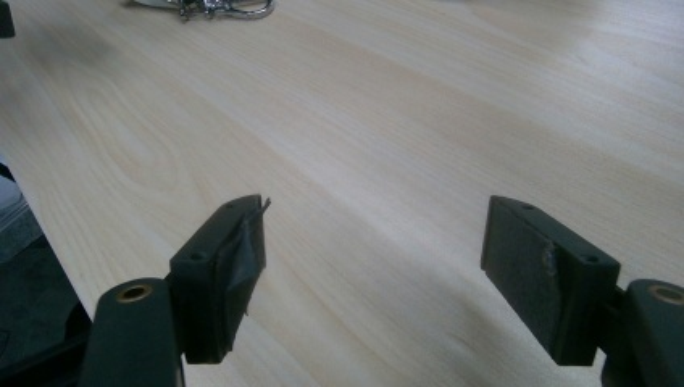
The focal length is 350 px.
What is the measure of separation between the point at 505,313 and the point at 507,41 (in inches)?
5.53

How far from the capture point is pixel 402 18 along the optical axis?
8.23 inches

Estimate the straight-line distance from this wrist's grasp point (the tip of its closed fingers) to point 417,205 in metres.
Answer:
0.043

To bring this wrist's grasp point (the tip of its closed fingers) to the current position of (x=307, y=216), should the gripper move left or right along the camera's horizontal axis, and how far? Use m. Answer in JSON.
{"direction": "left", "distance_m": 0.024}

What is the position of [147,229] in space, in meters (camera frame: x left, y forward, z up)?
(0.094, 0.169, -0.018)

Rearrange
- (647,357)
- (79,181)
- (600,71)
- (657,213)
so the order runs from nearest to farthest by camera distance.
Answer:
(647,357) < (657,213) < (600,71) < (79,181)

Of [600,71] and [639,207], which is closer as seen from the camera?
[639,207]

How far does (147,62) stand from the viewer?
0.237 meters

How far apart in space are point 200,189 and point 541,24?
198 millimetres

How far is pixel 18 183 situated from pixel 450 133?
0.797ft

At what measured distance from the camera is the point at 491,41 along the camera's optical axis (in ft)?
0.611

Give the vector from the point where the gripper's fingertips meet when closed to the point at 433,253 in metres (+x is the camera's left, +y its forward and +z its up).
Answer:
(-0.027, 0.025, -0.017)

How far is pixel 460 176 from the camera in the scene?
15.1 centimetres

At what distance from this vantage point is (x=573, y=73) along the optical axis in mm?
166

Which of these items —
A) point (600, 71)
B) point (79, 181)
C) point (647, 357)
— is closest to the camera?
point (647, 357)

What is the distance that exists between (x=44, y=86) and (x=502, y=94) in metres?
0.299

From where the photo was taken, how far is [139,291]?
64mm

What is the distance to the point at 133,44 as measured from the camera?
25.1 cm

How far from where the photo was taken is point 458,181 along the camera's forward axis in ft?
0.493

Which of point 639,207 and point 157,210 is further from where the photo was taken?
point 157,210

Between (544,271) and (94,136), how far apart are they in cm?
24.1

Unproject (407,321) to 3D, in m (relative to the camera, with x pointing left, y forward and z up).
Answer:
(-0.024, 0.127, -0.047)

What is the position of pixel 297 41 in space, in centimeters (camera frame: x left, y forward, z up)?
(2.7, 21.7, 9.4)

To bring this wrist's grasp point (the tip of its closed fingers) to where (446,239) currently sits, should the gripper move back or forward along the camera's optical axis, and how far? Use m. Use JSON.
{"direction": "forward", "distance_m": 0.027}

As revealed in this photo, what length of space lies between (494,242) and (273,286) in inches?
3.48

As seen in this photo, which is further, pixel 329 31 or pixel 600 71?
pixel 329 31

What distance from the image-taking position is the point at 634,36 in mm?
170
